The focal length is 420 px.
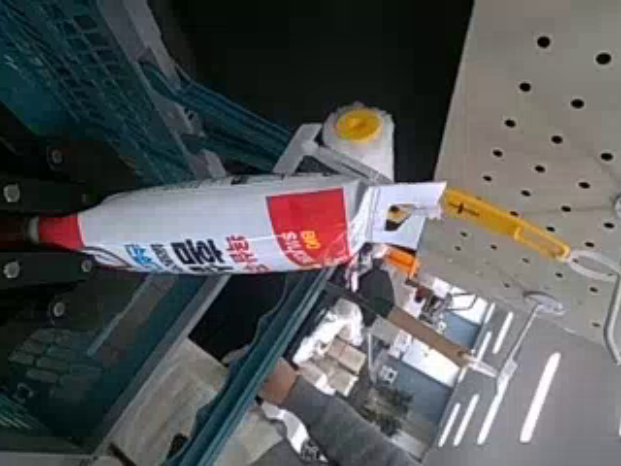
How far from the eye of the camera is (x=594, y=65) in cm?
20.3

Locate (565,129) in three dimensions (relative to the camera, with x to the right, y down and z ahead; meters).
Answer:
(0.150, -0.061, 0.240)

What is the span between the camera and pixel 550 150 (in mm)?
258

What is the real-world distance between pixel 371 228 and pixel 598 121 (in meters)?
0.19

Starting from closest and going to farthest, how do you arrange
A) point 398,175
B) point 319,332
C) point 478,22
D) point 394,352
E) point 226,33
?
point 478,22, point 226,33, point 398,175, point 319,332, point 394,352

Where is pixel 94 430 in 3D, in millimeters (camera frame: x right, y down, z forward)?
(-148, 136, 292)

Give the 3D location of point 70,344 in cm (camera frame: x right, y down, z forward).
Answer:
(-17.7, 8.3, 31.6)

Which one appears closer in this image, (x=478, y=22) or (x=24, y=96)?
(x=478, y=22)

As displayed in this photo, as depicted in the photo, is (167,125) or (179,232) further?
(167,125)

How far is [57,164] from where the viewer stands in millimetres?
112

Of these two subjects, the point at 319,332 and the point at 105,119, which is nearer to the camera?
the point at 105,119

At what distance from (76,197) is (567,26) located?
22.2 centimetres

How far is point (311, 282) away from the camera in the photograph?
0.17 meters

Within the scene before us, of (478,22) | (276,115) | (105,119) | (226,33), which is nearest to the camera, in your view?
(478,22)

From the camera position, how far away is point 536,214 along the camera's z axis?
311 mm

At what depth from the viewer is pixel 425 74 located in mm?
283

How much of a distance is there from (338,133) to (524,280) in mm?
256

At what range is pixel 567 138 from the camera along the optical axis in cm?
24.4

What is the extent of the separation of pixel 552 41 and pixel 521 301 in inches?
11.55

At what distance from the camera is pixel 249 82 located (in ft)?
1.34

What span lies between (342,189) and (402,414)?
6592 millimetres

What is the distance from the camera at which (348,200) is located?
0.315 feet

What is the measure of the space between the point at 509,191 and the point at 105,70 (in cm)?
27.5
